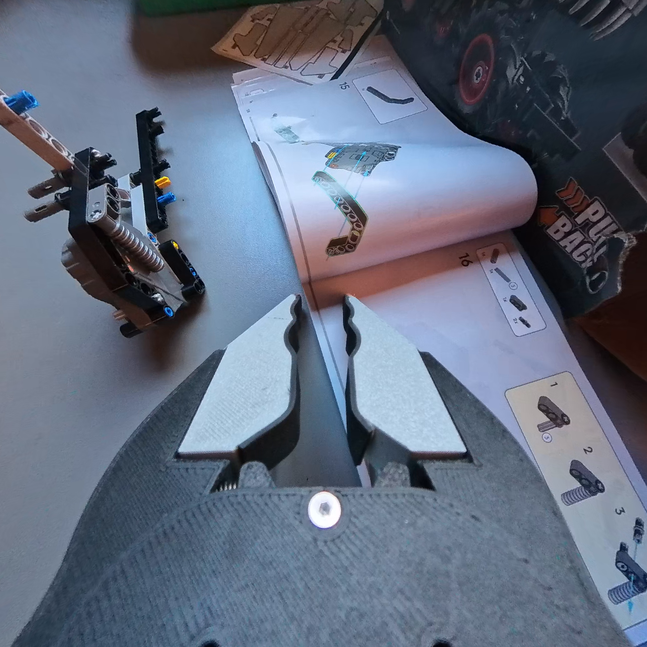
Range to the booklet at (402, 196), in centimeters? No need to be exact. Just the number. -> 13
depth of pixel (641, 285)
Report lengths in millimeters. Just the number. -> 122
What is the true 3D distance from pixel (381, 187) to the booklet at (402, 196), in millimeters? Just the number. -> 11
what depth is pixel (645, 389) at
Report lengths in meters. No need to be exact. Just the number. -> 0.14
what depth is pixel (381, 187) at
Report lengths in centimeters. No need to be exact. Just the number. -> 13
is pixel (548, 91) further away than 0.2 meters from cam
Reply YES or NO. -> NO.
